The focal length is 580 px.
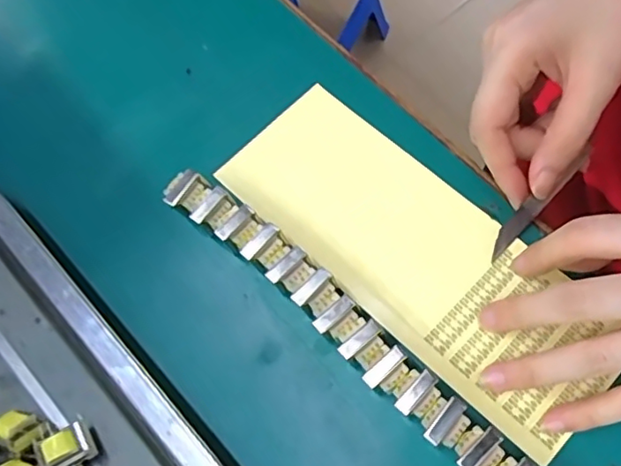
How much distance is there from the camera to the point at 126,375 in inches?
10.41

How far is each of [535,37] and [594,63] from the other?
2.9 centimetres

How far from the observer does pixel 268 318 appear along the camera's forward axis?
281mm

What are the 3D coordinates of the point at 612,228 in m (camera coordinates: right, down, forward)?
(0.120, -0.002, 0.213)

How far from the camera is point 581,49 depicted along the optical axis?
0.244 meters

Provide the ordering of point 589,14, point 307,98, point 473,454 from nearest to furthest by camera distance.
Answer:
1. point 473,454
2. point 589,14
3. point 307,98

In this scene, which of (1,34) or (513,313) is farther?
(1,34)

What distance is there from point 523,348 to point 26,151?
43.4 centimetres

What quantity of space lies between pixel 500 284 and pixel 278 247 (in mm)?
105

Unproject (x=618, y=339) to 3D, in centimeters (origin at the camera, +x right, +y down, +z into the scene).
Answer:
(12.2, 4.2, 20.9)

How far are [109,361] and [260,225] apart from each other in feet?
0.283

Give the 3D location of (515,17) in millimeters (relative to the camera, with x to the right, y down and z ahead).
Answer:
(91, -95, 250)

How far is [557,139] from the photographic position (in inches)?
10.00

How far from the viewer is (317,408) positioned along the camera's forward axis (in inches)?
10.24

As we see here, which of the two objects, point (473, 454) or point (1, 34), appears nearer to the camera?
point (473, 454)

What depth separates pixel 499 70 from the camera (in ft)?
0.825

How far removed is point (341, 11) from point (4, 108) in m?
0.845

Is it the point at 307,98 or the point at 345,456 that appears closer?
the point at 345,456

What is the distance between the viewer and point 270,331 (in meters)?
0.278

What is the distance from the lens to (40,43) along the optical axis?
529 mm

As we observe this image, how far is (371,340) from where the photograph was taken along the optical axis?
0.811 ft

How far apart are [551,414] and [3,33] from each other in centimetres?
48.6

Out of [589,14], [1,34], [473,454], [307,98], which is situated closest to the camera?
[473,454]
